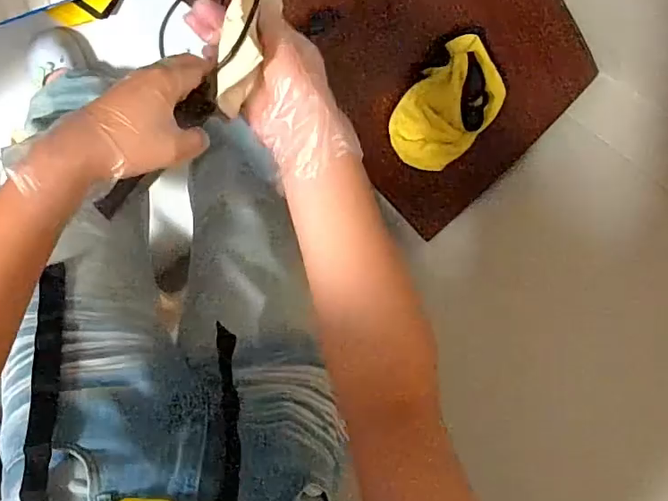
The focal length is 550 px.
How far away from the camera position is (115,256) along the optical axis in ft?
2.001

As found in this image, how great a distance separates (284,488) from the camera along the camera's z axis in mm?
455

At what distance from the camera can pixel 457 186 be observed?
764 mm

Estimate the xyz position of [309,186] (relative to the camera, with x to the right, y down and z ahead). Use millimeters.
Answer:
(-17, -45, 389)

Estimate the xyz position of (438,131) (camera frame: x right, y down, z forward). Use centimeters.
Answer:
(13.5, -14.4, 66.8)

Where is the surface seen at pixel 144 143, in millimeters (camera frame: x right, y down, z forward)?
(-120, -69, 332)

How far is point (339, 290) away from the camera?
0.395m

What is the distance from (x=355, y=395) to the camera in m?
0.380

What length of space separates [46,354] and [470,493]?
1.343ft

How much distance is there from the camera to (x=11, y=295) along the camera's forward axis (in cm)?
29.1

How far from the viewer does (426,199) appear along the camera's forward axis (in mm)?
771

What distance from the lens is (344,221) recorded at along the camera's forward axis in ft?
1.272

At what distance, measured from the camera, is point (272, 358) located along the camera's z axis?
578 millimetres
